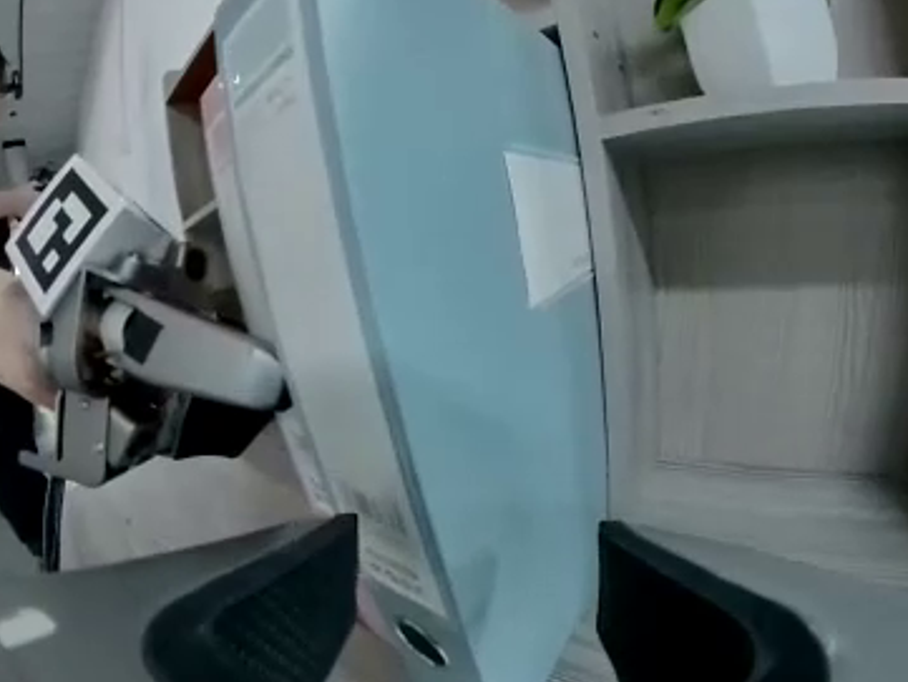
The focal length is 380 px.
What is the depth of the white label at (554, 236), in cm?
16.2
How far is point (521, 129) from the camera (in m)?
0.134
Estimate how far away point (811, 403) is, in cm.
25.2
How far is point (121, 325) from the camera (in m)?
0.124
